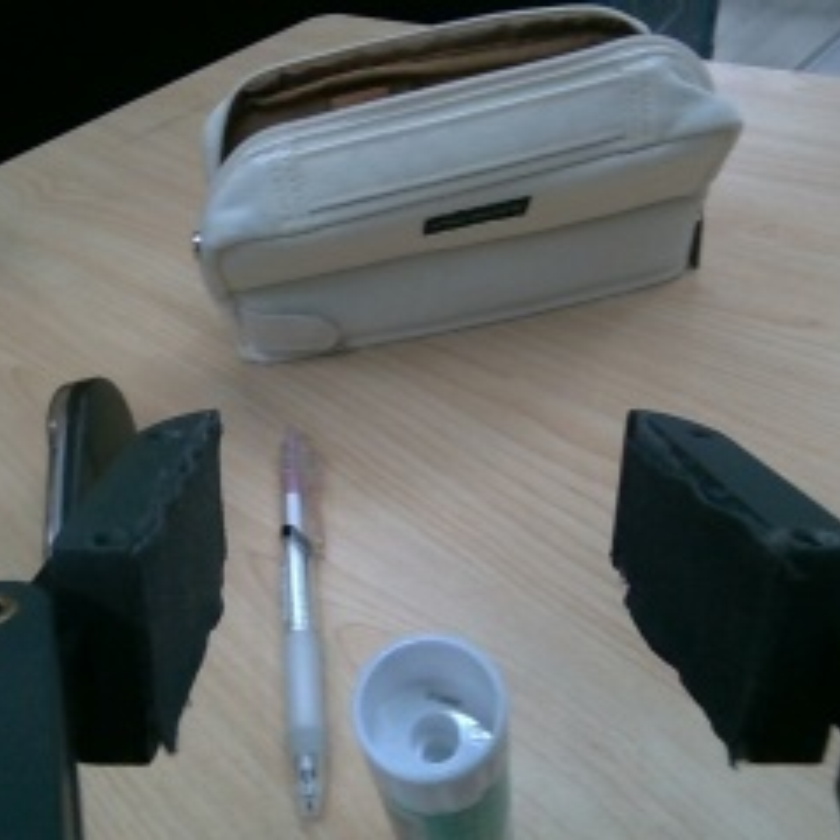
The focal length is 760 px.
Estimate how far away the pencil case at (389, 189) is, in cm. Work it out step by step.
True size ≈ 19.5 cm
Endpoints: (198, 230), (736, 115)
Size in pixels = √((736 - 198)² + (230 - 115)²) = 550 px
Depth = focal length × true size / size in pixels = 760 × 19.5 / 550 = 26.9 cm
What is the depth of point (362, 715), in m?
0.125
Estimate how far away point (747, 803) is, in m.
0.190
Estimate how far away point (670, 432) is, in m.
0.091
